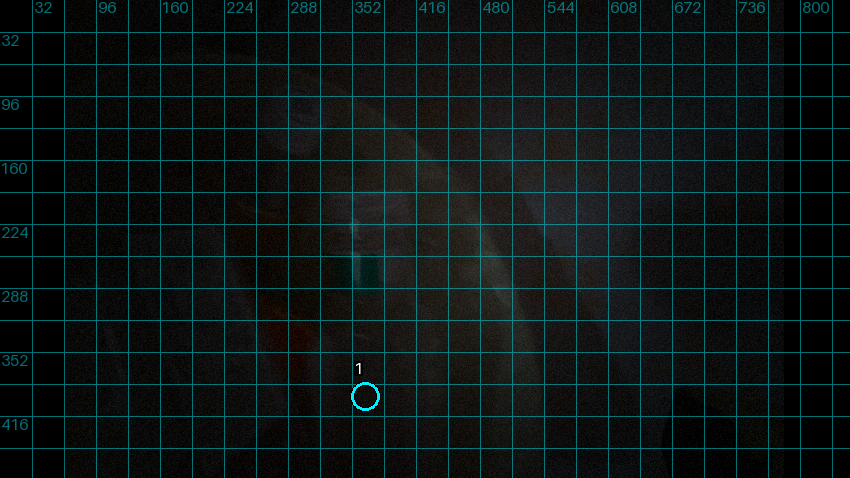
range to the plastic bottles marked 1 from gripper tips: 19.2 centimetres
